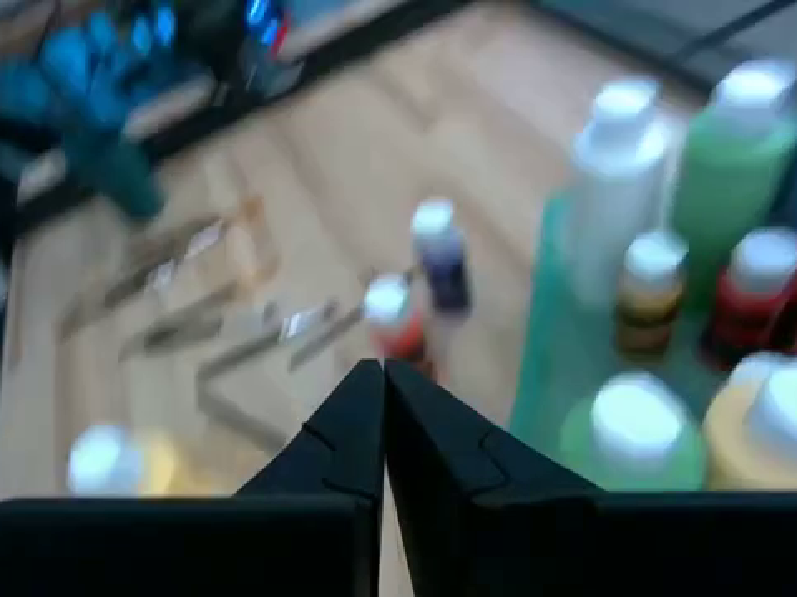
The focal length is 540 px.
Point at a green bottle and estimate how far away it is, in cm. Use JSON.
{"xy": [744, 133], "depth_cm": 26.2}
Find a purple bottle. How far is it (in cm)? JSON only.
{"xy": [437, 234], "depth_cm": 35.4}
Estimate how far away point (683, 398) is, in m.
0.334
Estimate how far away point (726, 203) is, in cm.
28.5
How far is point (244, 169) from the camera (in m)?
0.649
